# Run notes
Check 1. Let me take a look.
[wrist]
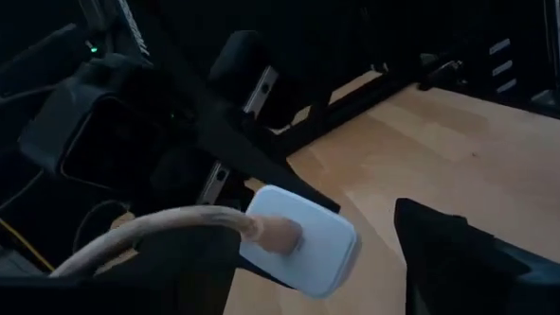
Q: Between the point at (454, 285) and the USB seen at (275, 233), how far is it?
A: 0.053 m
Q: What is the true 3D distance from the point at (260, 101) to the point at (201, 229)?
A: 0.123 m
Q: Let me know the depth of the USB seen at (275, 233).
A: 0.101 m
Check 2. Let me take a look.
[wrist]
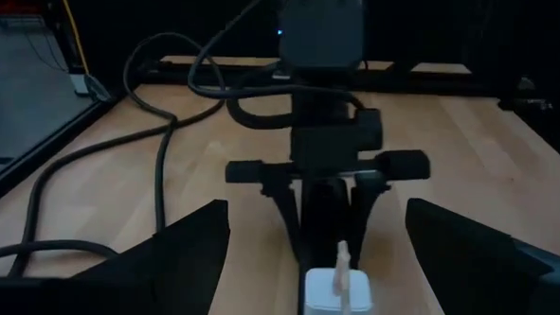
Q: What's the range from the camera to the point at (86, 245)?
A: 0.311 m
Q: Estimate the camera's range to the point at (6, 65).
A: 3.057 m
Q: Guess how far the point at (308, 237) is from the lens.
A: 0.268 m
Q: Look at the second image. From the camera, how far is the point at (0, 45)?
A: 3.469 m
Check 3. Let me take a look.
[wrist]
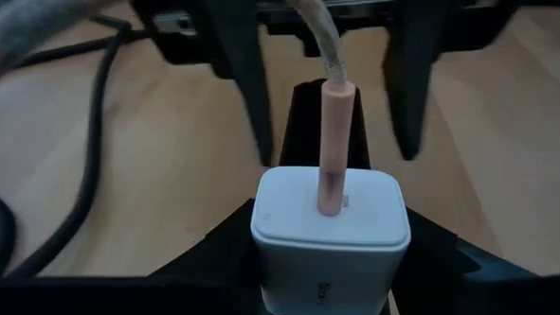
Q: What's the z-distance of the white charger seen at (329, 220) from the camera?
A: 0.079 m
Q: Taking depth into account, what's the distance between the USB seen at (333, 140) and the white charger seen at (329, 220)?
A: 0.021 m
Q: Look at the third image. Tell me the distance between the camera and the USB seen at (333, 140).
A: 0.072 m
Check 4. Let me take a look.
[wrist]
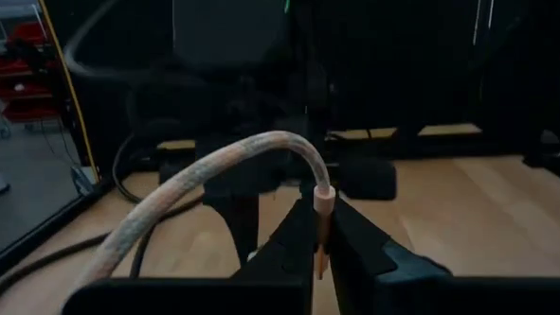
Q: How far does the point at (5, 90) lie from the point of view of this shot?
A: 3.405 m
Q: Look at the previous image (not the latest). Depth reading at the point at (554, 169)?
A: 0.225 m
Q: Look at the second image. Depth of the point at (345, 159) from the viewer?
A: 0.238 m
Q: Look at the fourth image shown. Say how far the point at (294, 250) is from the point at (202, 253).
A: 0.331 m
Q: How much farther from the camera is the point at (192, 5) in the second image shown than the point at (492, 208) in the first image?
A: 0.563 m
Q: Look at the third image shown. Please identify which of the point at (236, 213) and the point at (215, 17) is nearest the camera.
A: The point at (236, 213)
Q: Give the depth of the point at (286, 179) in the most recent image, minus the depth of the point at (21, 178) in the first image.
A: -0.881 m
